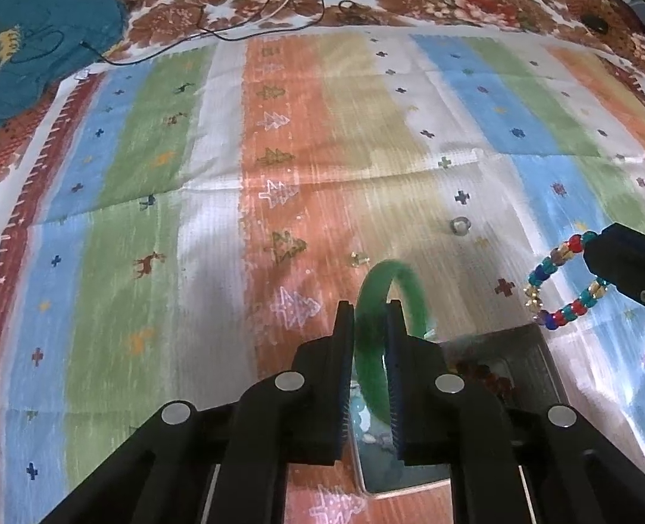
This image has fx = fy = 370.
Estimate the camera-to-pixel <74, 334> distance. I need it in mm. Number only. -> 291
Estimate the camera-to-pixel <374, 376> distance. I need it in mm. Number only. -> 117
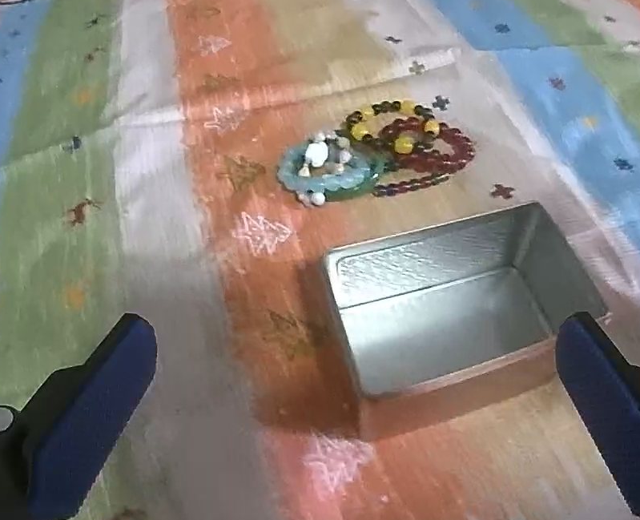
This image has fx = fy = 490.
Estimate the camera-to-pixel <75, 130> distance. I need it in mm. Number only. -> 422
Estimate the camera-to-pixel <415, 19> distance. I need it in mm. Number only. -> 513
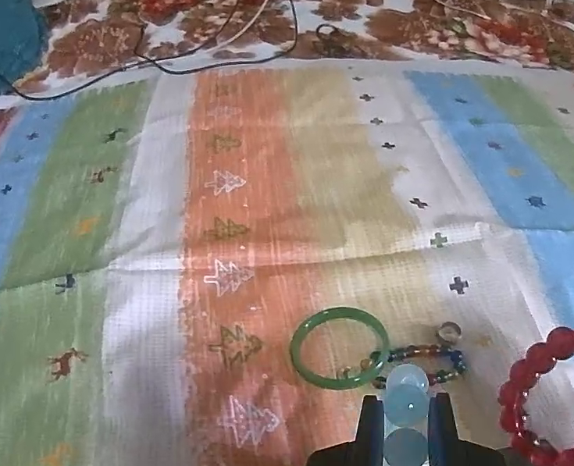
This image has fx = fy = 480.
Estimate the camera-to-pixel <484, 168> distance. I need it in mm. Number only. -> 528
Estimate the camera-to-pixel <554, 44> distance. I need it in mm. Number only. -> 838
